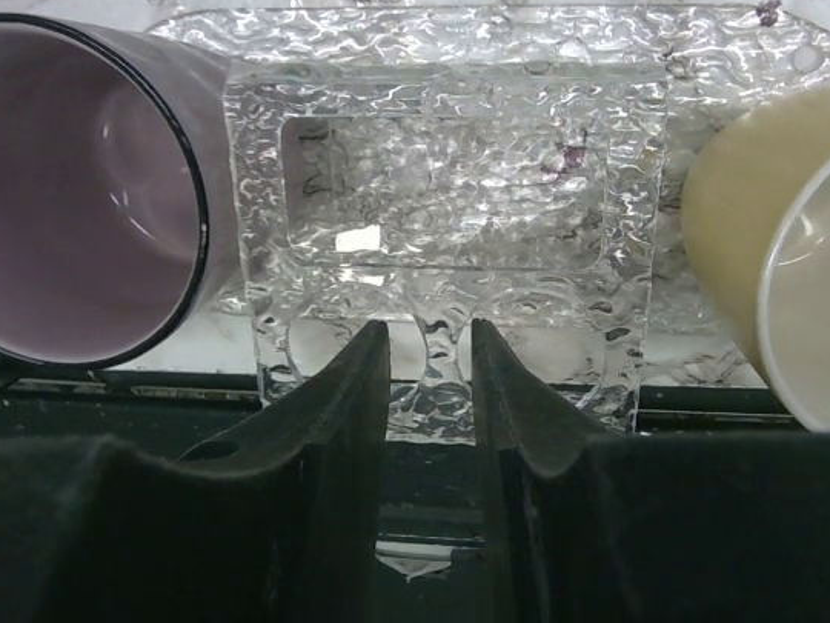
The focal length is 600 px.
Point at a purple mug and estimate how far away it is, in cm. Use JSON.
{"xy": [97, 203], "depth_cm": 21.5}
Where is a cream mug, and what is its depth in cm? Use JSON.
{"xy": [804, 262], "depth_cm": 21.8}
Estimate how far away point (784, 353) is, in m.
0.16
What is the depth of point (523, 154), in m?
0.22
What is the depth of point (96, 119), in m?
0.21
